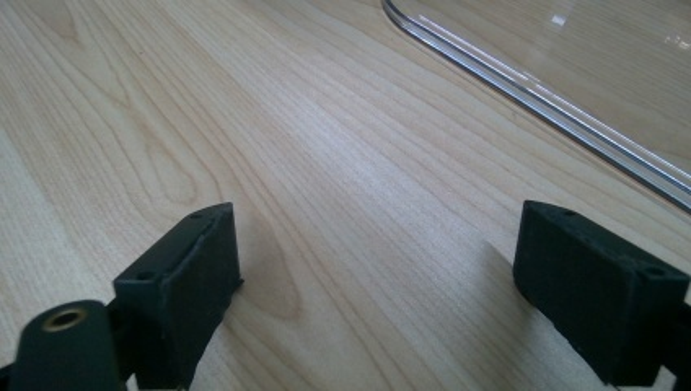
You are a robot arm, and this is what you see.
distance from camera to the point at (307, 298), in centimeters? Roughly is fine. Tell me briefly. In camera coordinates, the point at (307, 298) has a depth of 10 centimeters.
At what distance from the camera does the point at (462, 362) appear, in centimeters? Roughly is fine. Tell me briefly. From the lens, the point at (462, 362) is about 9 centimeters away.
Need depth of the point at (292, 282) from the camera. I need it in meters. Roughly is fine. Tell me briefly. From the lens, the point at (292, 282) is about 0.10 meters away.
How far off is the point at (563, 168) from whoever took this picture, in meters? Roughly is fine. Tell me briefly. The point at (563, 168) has a depth from the camera of 0.12 meters.
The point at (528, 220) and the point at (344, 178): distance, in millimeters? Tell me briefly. The point at (528, 220) and the point at (344, 178) are 57 millimeters apart.
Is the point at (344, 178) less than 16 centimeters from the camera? yes
